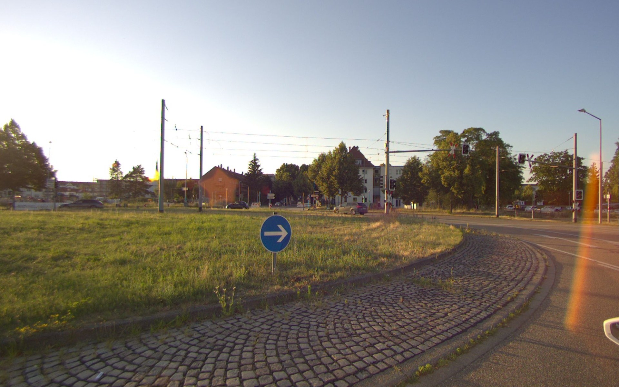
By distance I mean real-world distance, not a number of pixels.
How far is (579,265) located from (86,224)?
14.4m

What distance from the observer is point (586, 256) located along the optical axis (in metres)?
8.80

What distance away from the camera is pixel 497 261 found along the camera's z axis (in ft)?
24.2

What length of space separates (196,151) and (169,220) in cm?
2089

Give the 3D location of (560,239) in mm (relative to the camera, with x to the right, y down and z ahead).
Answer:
(10167, 1698, 12987)

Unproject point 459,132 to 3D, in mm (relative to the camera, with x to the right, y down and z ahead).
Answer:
(23201, -9581, 50022)

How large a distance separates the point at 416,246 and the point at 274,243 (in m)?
4.58

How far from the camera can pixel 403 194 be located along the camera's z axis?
60.9 metres

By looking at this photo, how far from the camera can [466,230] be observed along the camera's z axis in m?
14.2

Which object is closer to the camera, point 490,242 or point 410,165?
point 490,242

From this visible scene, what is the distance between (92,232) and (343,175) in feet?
159

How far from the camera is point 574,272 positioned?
6692 mm

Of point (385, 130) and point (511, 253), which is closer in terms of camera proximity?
point (511, 253)

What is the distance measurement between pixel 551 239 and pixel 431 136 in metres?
45.1

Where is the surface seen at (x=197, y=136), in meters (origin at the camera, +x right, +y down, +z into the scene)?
(-11.80, -5.82, 32.61)

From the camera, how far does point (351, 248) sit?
7405 millimetres

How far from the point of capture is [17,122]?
186ft

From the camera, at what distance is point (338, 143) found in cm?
5911

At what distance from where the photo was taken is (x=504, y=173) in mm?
59214

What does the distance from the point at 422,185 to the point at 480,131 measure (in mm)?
12834

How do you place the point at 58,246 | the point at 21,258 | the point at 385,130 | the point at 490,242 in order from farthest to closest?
the point at 385,130
the point at 490,242
the point at 58,246
the point at 21,258

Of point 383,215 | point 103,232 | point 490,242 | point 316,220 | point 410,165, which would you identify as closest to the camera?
point 103,232
